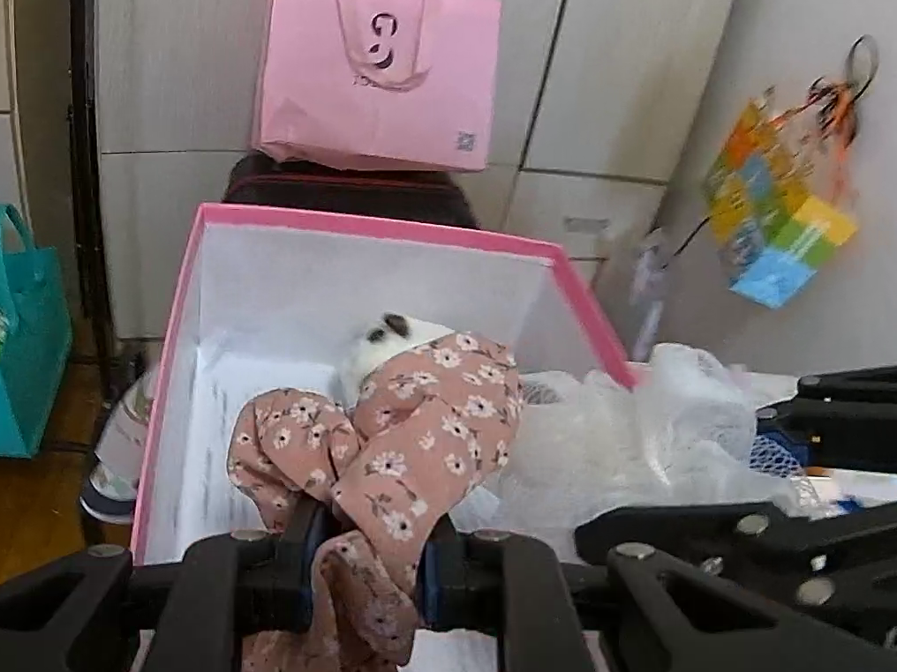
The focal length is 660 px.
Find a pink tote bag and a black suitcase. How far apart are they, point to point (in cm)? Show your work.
Pink tote bag: at (378, 72), depth ≈ 82.2 cm
Black suitcase: at (411, 196), depth ≈ 89.9 cm
Gap in the image plane ≈ 16.1 cm
Depth gap = 89.9 − 82.2 = 7.7 cm
Straight-line distance = √(gap in the image plane² + depth gap²) = √(16.1² + 7.7²) = 17.8 cm
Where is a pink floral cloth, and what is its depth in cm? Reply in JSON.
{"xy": [432, 422], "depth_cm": 13.8}
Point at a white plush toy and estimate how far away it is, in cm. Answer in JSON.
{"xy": [397, 331], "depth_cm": 34.7}
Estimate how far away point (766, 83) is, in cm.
90.6
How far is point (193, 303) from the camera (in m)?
0.330
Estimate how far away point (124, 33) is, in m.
0.818
